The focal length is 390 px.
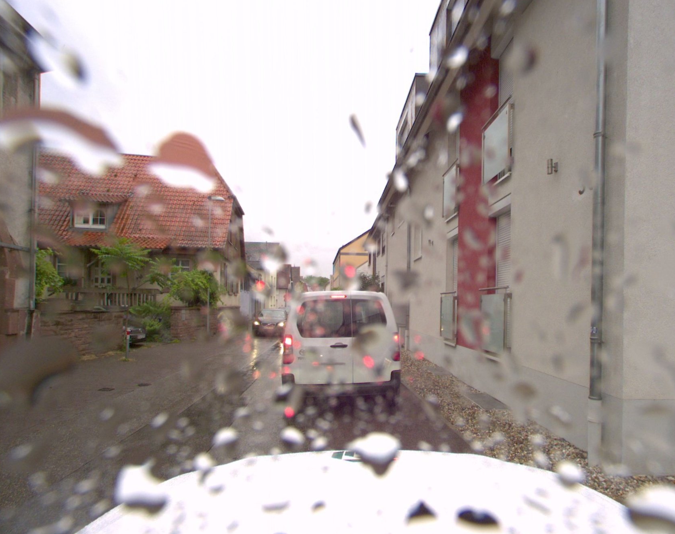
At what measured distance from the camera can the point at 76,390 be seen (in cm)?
687

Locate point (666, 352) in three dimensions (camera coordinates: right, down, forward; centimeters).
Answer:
(312, 80, 347)

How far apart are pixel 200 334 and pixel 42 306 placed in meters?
8.36

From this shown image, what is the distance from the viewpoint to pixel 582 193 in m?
4.21

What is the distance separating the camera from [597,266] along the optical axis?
148 inches

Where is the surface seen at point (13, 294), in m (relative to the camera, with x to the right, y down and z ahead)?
(-6.94, 0.62, 8.83)

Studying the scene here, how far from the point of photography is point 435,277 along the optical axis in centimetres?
1034

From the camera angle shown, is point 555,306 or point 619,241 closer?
point 619,241

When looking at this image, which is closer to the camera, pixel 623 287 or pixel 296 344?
pixel 623 287

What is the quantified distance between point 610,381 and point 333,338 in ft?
11.0

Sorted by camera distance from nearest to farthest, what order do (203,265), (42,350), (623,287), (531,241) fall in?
(623,287), (531,241), (42,350), (203,265)

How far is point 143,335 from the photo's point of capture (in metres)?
14.0

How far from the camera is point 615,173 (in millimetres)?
3708

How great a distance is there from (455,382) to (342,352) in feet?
11.0

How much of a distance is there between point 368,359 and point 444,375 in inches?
142

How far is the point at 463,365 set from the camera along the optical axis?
7798 mm

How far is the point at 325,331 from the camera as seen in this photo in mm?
5562

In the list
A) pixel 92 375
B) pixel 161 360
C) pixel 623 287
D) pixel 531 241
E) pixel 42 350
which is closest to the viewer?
pixel 623 287

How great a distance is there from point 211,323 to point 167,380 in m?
11.2

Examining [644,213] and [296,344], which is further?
[296,344]

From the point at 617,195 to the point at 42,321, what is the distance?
1144 cm

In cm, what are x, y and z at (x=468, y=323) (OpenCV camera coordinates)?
(264, 113, 763)

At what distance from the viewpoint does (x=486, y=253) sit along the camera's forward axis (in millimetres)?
6884
